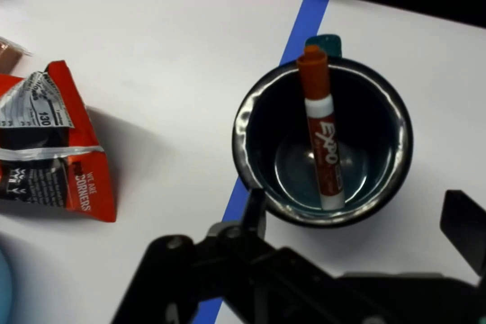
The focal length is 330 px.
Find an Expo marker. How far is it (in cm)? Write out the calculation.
Position in the image: (323, 153)
Edge pixels: (308, 129), (335, 125)
Apparent span = sqrt((335 - 308)**2 + (129 - 125)**2) = 27 px
True span ~ 1.7 cm
Distance = focal length * true span / apparent span = 330 * 1.7 / 27 = 20.8 cm
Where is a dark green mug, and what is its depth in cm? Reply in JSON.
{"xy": [406, 135], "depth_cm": 18.7}
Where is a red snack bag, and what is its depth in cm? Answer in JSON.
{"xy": [90, 180], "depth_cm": 26.4}
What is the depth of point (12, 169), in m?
0.241
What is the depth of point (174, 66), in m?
0.312
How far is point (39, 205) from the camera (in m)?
0.298
